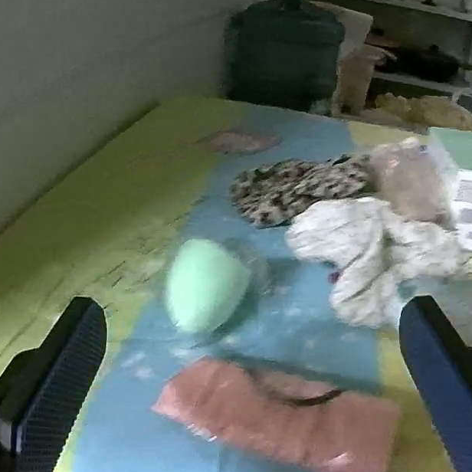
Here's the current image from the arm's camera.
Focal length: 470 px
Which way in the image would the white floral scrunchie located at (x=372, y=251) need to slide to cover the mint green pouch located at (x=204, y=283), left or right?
left
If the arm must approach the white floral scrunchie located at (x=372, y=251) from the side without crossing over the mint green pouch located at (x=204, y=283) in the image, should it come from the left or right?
right
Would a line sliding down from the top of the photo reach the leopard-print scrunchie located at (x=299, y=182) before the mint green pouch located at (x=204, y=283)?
yes
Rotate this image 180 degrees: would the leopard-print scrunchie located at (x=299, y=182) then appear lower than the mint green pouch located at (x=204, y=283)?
yes
